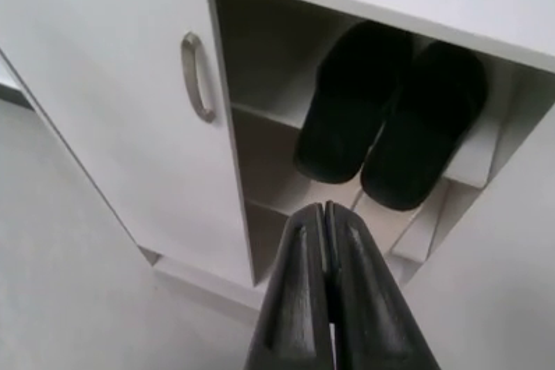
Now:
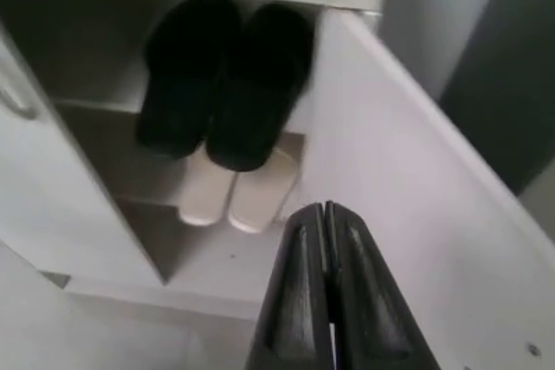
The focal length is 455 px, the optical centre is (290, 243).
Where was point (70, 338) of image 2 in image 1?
[149, 314]
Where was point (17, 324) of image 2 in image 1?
[103, 289]
